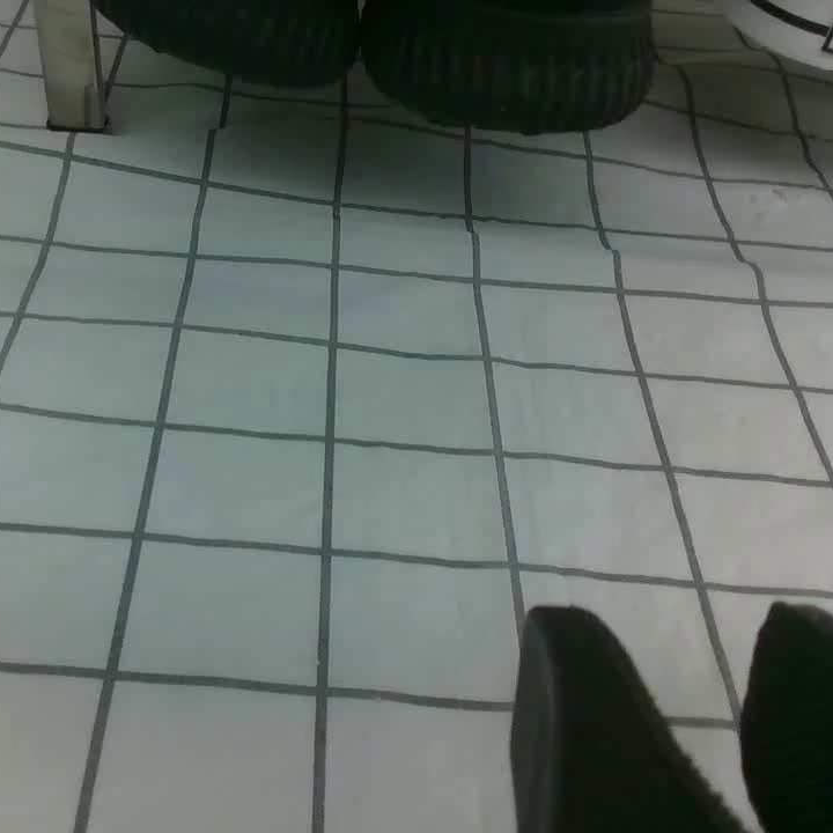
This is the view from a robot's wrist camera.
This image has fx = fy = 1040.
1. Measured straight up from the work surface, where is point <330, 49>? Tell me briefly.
Point <330, 49> is 45 millimeters above the work surface.
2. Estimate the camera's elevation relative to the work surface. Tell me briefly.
The lens's height over the work surface is 197 millimeters.
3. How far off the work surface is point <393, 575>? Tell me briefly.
Point <393, 575> is 0 millimeters above the work surface.
